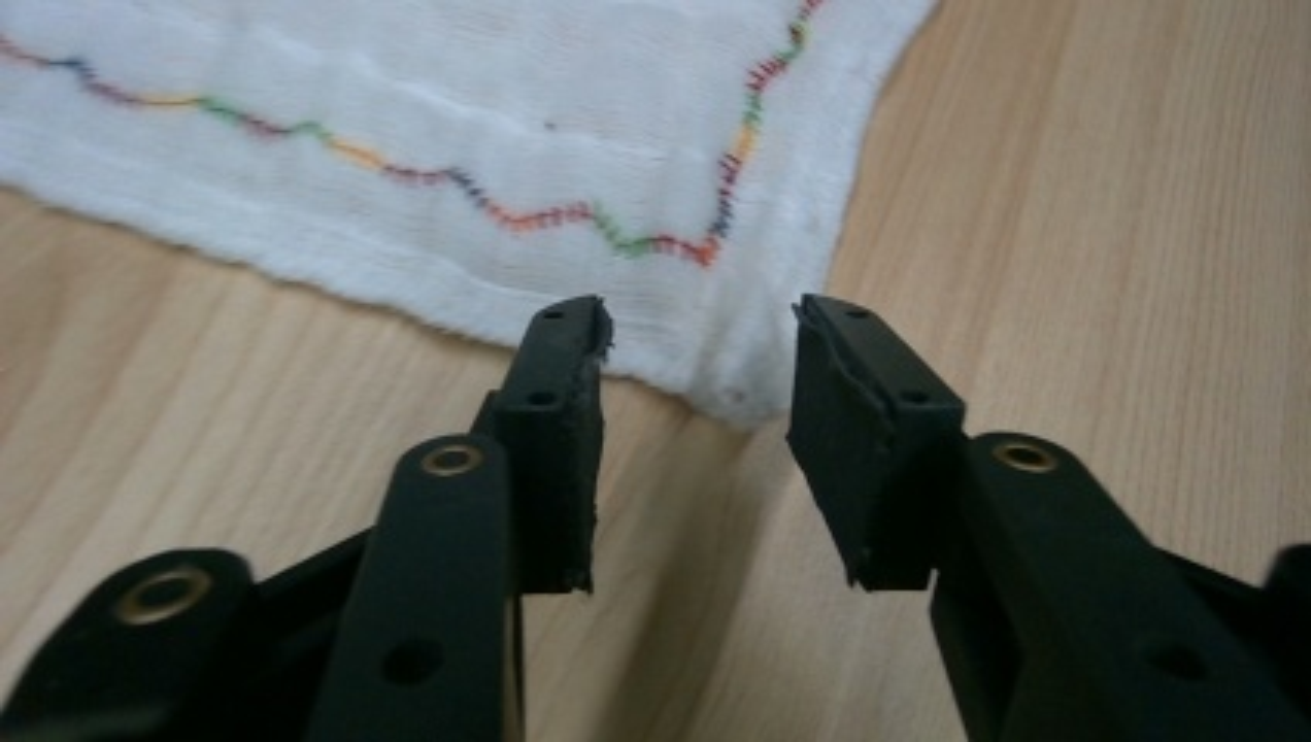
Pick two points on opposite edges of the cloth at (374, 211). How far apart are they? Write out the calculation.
Actual size ≈ 15.9 cm
Opposite edges: (81, 211), (842, 211)
Apparent size = 842 − 81 = 761 px
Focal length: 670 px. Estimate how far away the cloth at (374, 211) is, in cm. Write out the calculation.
Depth = focal length × actual size ÷ apparent size = 670 × 15.9 ÷ 761 = 14.0 cm
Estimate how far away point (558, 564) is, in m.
0.082
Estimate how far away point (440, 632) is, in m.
0.052
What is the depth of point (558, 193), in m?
0.145
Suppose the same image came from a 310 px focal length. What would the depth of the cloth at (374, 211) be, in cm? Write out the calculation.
Depth = focal length × actual size ÷ apparent size = 310 × 15.9 ÷ 761 = 6.5 cm
